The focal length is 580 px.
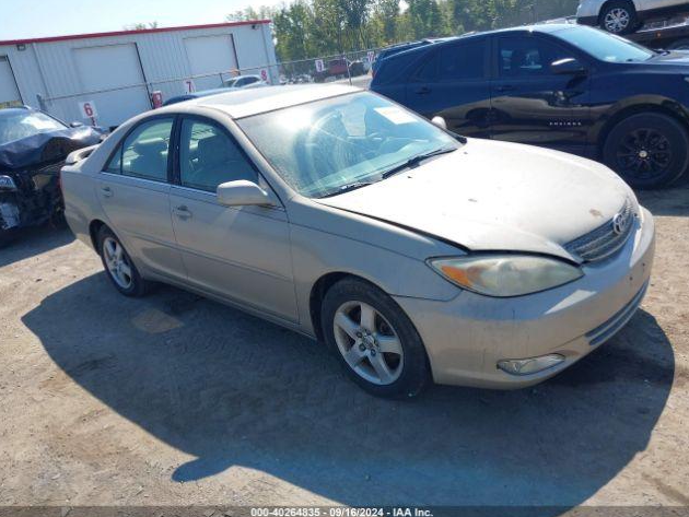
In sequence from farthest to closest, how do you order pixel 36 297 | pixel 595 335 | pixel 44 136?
pixel 44 136, pixel 36 297, pixel 595 335

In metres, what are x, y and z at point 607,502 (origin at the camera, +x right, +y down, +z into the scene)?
(1.07, 0.99, 2.35)

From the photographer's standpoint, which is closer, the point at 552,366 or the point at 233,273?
the point at 552,366

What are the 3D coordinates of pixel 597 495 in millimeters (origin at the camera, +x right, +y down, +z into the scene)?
(1047, 981, 2390)

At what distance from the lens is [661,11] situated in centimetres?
1198

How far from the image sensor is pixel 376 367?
125 inches

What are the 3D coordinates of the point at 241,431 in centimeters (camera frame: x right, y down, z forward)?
(-57, 95, 317)

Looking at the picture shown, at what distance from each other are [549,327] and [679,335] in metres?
1.32

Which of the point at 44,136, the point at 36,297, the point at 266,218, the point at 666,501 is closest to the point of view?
the point at 666,501

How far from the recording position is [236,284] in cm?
379

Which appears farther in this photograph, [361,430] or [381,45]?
[381,45]

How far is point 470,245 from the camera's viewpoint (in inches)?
106

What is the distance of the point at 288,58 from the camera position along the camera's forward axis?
199ft

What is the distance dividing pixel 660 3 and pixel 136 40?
77.7 feet

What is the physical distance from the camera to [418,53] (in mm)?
7238

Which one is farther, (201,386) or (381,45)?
(381,45)

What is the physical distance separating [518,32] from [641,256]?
4.28m

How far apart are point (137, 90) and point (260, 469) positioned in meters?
27.9

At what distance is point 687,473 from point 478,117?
4.99m

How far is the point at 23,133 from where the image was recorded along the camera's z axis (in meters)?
7.94

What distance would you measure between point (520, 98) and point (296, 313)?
4.22m

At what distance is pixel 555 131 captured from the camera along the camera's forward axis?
6217mm

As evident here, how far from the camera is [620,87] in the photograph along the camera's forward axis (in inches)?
227
